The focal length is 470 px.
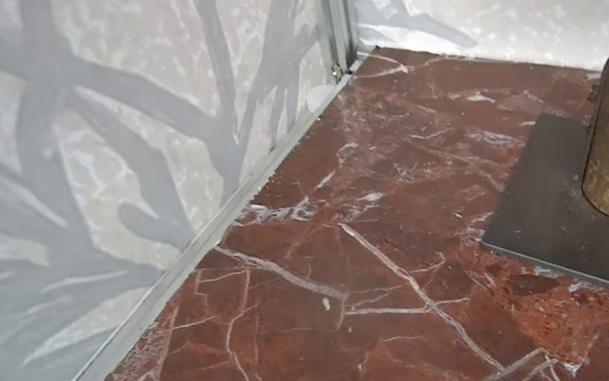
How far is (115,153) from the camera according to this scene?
34.5cm

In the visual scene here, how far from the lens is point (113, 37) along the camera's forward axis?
0.332 meters

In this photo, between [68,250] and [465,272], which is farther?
[68,250]

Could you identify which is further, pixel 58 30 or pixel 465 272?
pixel 58 30

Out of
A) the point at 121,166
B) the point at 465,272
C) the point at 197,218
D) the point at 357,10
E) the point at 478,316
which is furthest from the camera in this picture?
the point at 357,10

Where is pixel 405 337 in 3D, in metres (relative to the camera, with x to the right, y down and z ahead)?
(0.057, 0.077, 0.249)

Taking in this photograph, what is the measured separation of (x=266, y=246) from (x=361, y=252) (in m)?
0.066

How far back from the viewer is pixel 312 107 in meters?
0.527

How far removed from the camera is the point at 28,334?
31.2cm

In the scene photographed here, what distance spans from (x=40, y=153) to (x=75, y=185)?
2.9cm

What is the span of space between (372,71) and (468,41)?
0.107 m

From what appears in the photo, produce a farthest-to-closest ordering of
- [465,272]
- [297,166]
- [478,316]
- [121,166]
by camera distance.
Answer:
1. [297,166]
2. [121,166]
3. [465,272]
4. [478,316]

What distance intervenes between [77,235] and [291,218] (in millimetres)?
140

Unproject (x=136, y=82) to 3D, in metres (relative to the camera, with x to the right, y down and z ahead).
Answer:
(-0.113, -0.068, 0.351)

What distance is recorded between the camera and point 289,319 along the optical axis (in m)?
0.275

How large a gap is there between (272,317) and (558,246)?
0.580 ft

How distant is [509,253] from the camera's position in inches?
10.59

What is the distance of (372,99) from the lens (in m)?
0.424

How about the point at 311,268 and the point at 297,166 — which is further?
the point at 297,166

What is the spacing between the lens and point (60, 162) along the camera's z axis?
315 mm

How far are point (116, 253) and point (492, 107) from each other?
0.312 m

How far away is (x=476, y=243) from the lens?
0.283m

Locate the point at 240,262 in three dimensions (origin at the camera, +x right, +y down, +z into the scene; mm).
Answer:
(-40, 46, 317)
